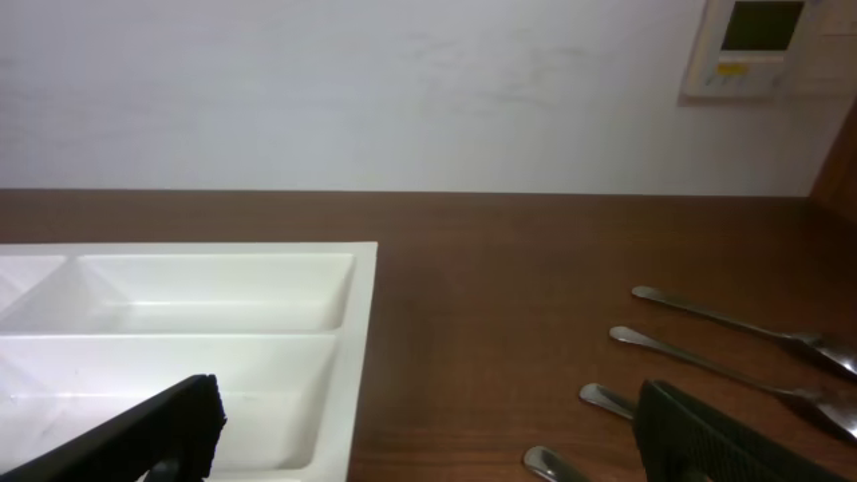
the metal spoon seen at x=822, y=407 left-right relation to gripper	Right.
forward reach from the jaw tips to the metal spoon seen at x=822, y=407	14.9 cm.
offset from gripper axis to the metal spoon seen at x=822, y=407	Right: 26.9 cm, then down: 15.4 cm.
